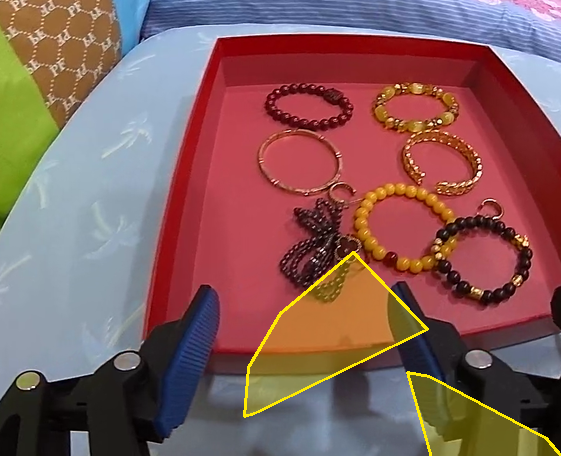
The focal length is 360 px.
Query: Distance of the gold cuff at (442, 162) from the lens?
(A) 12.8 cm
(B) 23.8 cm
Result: B
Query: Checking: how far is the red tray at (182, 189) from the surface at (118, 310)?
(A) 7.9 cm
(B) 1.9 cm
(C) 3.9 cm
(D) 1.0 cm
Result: A
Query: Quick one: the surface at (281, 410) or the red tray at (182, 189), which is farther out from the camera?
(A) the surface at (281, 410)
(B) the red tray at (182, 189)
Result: B
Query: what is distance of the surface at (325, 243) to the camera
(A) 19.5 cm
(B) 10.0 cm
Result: A
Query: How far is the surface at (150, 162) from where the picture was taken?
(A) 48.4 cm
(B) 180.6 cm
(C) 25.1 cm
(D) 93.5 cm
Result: C
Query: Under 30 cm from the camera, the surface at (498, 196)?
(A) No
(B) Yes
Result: B
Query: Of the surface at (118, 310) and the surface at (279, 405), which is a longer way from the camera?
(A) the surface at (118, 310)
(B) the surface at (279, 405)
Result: A
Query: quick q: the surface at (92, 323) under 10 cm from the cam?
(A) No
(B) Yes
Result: A
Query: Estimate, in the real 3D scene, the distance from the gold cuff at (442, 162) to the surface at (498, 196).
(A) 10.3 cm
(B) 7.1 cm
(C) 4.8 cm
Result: C
